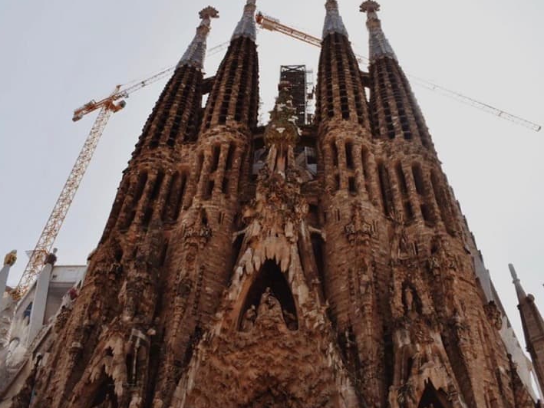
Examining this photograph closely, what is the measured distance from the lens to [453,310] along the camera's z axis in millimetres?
16314

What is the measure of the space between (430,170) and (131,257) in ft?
37.8

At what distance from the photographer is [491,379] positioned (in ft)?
49.3

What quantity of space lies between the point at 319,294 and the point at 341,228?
3.50m

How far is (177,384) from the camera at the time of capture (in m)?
14.4

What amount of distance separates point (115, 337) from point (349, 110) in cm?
1476

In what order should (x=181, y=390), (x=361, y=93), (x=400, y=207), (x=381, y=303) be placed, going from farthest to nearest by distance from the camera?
1. (x=361, y=93)
2. (x=400, y=207)
3. (x=381, y=303)
4. (x=181, y=390)

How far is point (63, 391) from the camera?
597 inches

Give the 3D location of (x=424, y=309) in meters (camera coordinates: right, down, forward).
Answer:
(4.18, 2.88, 15.81)

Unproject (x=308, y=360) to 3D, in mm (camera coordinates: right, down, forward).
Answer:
(970, 4107, 15240)

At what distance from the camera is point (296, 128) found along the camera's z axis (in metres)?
23.1

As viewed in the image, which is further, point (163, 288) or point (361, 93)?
point (361, 93)

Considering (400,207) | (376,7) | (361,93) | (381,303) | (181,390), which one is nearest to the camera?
(181,390)

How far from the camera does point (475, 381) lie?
1452 centimetres

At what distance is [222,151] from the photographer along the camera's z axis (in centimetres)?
2372

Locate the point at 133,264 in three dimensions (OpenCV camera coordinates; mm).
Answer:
(-4315, 1895, 18053)

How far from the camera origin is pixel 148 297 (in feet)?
56.4

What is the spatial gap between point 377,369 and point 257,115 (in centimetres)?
1647

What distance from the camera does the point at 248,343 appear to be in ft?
51.2

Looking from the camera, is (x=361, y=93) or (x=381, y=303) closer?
(x=381, y=303)

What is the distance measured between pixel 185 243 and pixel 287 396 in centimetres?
633

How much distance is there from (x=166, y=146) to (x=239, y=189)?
4147mm

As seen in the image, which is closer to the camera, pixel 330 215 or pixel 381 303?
pixel 381 303
